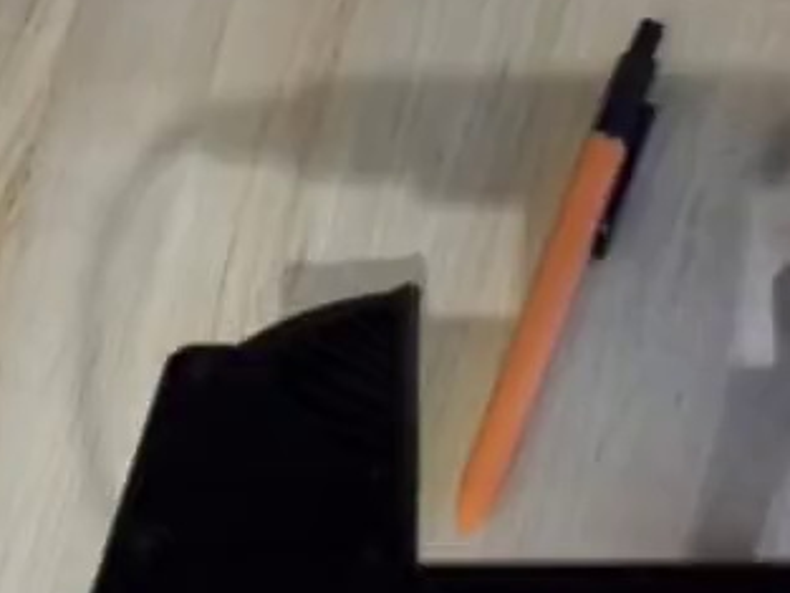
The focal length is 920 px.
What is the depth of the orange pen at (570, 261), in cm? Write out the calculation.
Physical span ≈ 14.6 cm
Opposite edges: (470, 530), (658, 26)
Span in the image = sqrt((658 - 470)^2 + (530 - 26)^2) = 538 px
Distance from the camera = focal length * physical span / span in the image = 920 * 14.6 / 538 = 25.0 cm
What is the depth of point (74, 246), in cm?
26.8
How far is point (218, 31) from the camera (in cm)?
26.3
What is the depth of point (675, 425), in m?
0.25
